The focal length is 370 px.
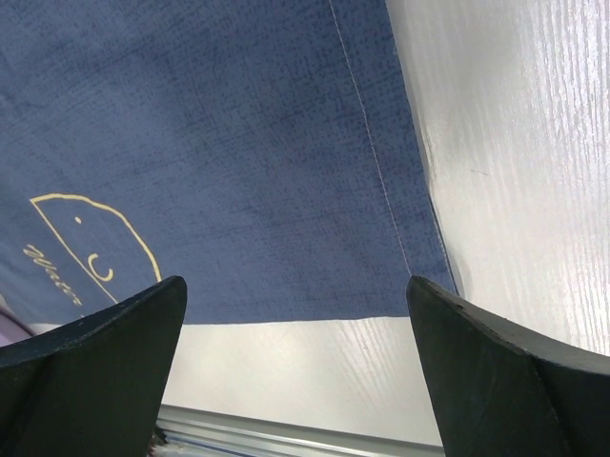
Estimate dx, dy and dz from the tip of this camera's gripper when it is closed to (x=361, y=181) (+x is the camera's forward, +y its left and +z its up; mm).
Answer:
(46, -33, 46)

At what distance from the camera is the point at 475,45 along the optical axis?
5.80 inches

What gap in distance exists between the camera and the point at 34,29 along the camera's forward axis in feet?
0.698

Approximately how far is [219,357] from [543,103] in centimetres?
33.8

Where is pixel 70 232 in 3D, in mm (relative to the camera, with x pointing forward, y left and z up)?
(328, 208, -1)

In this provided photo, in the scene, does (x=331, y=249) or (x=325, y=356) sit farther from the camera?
(x=325, y=356)

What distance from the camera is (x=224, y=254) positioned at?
0.272m

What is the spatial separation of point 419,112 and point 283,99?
66 mm

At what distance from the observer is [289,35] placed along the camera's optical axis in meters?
0.166

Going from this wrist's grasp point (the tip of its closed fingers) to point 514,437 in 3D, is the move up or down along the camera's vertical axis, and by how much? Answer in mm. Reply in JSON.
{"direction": "down", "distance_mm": 22}

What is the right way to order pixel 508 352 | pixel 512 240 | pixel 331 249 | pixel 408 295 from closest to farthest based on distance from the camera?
pixel 508 352 < pixel 408 295 < pixel 512 240 < pixel 331 249

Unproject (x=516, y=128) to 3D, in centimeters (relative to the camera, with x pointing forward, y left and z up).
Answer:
(16.0, -9.1, 4.5)

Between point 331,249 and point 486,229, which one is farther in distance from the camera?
point 331,249

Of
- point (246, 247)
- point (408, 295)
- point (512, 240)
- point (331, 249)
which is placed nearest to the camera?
point (408, 295)

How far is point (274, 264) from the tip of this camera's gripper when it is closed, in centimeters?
11.2

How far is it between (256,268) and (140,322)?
162 mm

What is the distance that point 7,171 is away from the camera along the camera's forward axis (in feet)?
1.002

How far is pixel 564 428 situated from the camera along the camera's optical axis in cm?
6.2

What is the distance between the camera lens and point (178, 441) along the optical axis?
1.861 feet

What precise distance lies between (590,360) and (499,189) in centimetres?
12.3

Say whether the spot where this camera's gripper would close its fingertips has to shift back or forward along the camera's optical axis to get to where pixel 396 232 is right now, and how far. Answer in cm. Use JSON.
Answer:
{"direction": "forward", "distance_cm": 5.8}

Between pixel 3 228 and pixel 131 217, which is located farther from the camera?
pixel 3 228

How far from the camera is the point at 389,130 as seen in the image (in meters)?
0.177

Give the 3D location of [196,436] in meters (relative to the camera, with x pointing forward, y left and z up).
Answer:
(0.531, 0.155, -0.294)

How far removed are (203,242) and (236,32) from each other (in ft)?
0.483

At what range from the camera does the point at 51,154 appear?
0.274 m

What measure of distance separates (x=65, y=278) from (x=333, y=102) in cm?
35.3
